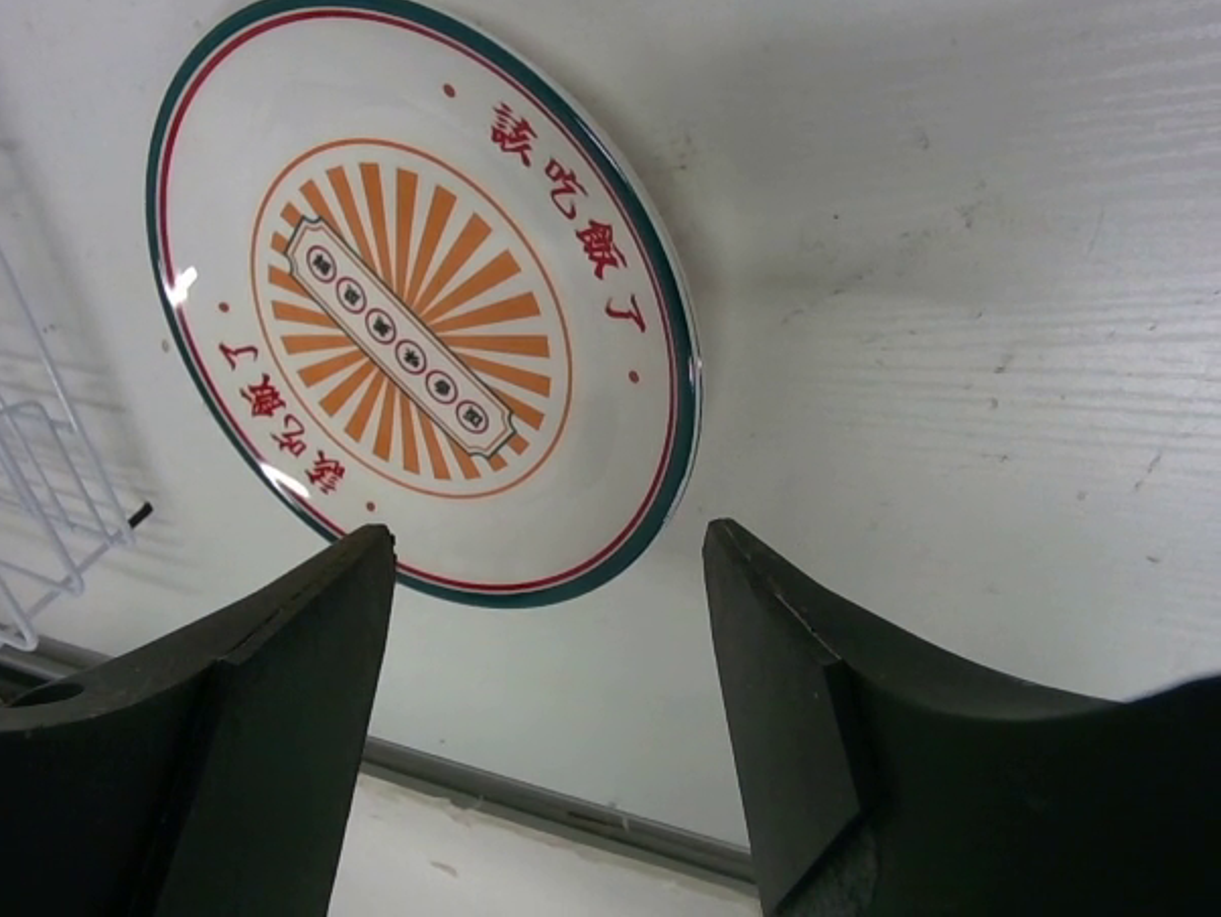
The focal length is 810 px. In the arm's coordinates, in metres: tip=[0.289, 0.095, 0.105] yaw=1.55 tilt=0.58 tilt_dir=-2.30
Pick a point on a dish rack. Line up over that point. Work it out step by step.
Dish rack: pixel (25, 512)
Spot straight below the gripper: (668, 401)
Gap right in the picture: about -0.374 m
Gap up in the picture: about -0.157 m
Picture right, in the arm's axes = (cos(yaw), sin(yaw)) = (cos(1.55), sin(1.55)) = (0.021, 1.000)
Picture up, in the arm's axes = (-sin(yaw), cos(yaw)) = (-1.000, 0.021)
Move = gap right * picture right + gap up * picture up = -0.374 * (0.021, 1.000) + (-0.157) * (-1.000, 0.021) = (0.149, -0.377) m
New position = tip + move = (0.289, 0.095) + (0.149, -0.377) = (0.438, -0.282) m
Length of the move = sqrt(0.149^2 + (-0.377)^2) = 0.405 m
Already lined up (within 0.02 m)? 0.405 >= 0.02, so no
